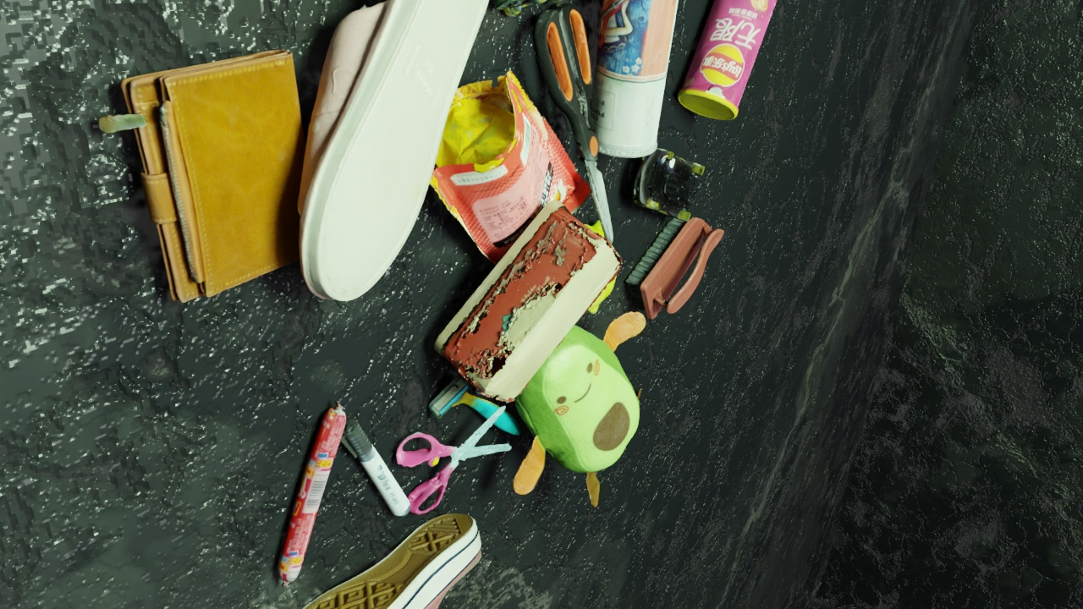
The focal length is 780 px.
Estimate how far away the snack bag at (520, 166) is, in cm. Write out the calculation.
Edges: (482, 81), (571, 211)
Physical size across the line of sight ≈ 13.5 cm
Size in the image = √((571 - 482)² + (211 - 81)²) = 158 px
Distance = focal length · physical size / size in the image = 780 · 13.5 / 158 = 66.6 cm
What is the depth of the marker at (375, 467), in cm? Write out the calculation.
Edges: (346, 425), (406, 515)
Physical size across the line of sight ≈ 9.2 cm
Size in the image = √((406 - 346)² + (515 - 425)²) = 108 px
Distance = focal length · physical size / size in the image = 780 · 9.2 / 108 = 66.4 cm
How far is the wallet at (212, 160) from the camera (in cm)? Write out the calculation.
Edges: (196, 64), (196, 297)
Physical size across the line of sight ≈ 13.7 cm
Size in the image = 297 - 64 = 233 px
Distance = focal length · physical size / size in the image = 780 · 13.7 / 233 = 45.9 cm
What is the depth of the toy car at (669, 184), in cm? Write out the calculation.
Edges: (637, 172), (695, 192)
Physical size across the line of sight ≈ 7.2 cm
Size in the image = √((695 - 637)² + (192 - 172)²) = 61 px
Distance = focal length · physical size / size in the image = 780 · 7.2 / 61 = 92.1 cm
